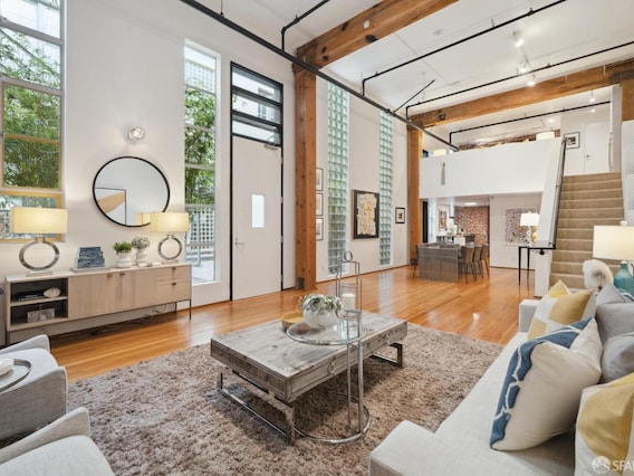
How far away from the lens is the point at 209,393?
237 cm

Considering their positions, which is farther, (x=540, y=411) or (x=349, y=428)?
(x=349, y=428)

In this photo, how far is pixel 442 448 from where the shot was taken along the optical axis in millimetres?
1090

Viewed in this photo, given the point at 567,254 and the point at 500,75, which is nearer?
the point at 567,254

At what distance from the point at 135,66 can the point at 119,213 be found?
1.95m

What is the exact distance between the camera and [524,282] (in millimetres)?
7293

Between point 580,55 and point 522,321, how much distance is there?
7.14 m

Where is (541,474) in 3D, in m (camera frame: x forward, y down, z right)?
(1.01, 0.73, 0.69)

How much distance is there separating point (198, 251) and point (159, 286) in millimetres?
1038

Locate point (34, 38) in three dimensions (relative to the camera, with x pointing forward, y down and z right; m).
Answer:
(3.53, -2.23, -3.17)

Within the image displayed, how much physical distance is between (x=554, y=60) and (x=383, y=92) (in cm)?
362

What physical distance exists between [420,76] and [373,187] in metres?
2.78

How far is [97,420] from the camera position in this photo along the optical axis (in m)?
2.01

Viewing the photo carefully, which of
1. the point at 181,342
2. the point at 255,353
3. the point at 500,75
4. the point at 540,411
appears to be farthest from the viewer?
the point at 500,75

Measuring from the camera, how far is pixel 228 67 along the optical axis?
17.1ft

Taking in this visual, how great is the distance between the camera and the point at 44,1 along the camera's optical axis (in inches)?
142

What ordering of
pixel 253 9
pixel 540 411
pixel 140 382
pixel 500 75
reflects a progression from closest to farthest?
pixel 540 411 → pixel 140 382 → pixel 253 9 → pixel 500 75

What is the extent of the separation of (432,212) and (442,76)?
17.2 feet

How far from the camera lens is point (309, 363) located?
77.6 inches

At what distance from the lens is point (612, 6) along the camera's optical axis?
17.1 ft

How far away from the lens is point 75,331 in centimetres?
368

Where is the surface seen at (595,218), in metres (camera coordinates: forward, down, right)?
(6.04, -0.36, 5.11)

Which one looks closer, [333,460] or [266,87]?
[333,460]
